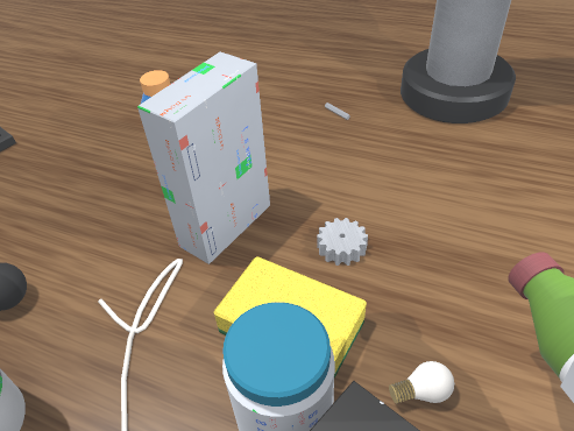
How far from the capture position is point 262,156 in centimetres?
48.1

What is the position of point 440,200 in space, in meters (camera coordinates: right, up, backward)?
(0.153, 0.014, -0.524)

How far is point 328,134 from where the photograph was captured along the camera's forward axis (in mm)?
611

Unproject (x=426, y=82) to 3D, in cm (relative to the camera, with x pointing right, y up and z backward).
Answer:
(16.2, 15.5, -61.4)

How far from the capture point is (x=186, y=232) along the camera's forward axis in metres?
0.465

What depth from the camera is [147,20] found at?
0.861 metres

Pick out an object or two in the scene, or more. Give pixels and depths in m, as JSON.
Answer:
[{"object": "box", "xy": [210, 153], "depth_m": 0.413}, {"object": "bulb", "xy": [425, 384], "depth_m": 0.363}]

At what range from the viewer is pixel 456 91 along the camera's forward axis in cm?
59.7

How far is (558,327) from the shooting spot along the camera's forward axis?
0.294 metres

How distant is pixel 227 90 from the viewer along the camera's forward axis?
40.0cm

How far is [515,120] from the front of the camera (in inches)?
24.06
